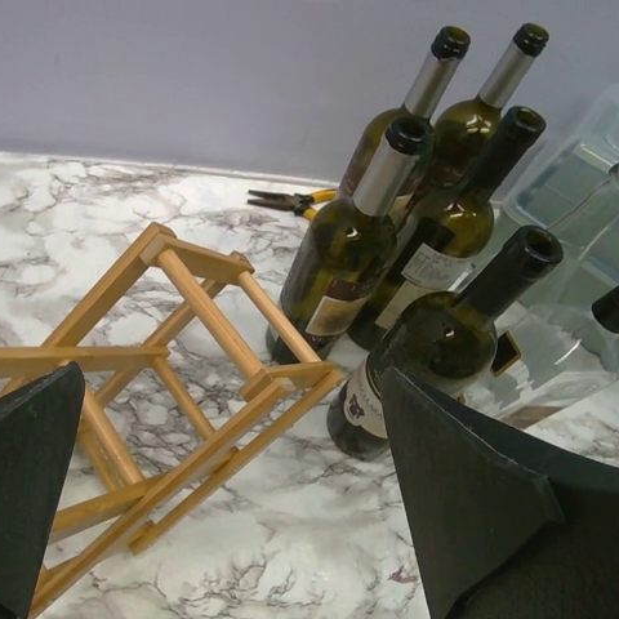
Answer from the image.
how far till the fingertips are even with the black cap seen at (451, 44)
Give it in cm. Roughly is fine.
35 centimetres.

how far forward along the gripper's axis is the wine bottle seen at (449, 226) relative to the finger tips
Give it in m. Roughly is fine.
0.25 metres.

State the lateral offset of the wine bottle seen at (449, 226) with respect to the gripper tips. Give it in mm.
Right: 171 millimetres.

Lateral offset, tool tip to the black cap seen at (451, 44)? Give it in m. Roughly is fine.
Right: 0.17 metres.

